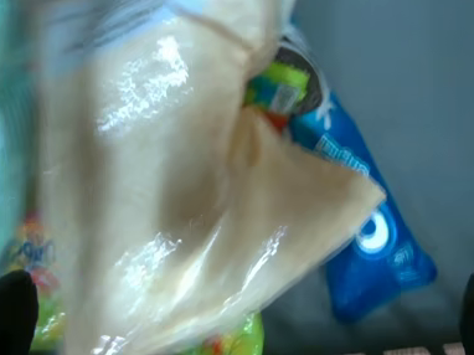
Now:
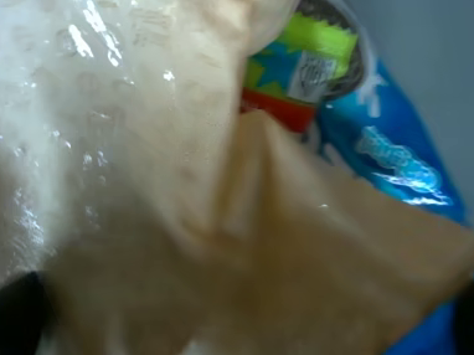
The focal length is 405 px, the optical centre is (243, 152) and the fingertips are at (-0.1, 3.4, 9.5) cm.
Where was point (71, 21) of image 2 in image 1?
[161, 59]
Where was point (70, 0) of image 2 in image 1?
[161, 49]
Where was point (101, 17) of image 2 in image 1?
[177, 58]
